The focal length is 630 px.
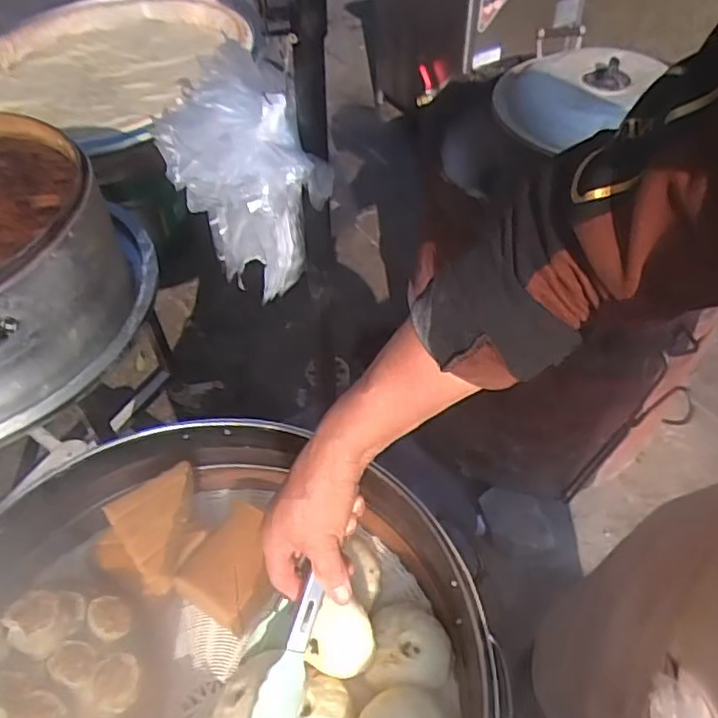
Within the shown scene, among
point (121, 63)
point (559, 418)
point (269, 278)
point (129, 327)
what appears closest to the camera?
point (269, 278)

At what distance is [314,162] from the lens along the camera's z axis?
647 mm

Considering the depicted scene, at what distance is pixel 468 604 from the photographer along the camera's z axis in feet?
1.790

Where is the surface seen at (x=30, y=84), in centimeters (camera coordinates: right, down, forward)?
(-79.2, -66.2, 151.4)

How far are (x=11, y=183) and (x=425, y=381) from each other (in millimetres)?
673

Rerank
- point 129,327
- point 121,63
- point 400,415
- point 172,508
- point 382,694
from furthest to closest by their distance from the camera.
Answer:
point 121,63
point 129,327
point 172,508
point 382,694
point 400,415

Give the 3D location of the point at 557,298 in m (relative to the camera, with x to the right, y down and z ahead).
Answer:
(0.122, -0.037, 0.385)

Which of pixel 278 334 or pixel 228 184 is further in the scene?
pixel 278 334

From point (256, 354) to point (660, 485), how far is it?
1038mm

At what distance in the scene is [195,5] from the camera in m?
1.566

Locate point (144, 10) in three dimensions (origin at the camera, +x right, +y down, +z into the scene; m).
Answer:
(-0.542, -0.880, 1.585)

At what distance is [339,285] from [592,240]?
1424 millimetres

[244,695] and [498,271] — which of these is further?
[244,695]

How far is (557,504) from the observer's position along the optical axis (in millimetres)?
1290

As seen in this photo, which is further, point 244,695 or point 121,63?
point 121,63

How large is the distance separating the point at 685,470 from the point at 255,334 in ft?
3.597

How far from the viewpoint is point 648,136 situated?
30.1cm

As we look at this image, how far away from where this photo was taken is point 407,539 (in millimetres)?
676

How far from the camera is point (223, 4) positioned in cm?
156.2

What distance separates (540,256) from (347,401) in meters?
0.170

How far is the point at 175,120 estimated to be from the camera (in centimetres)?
61.2

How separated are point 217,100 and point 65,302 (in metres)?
0.325

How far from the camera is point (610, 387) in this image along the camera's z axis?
108.0 cm
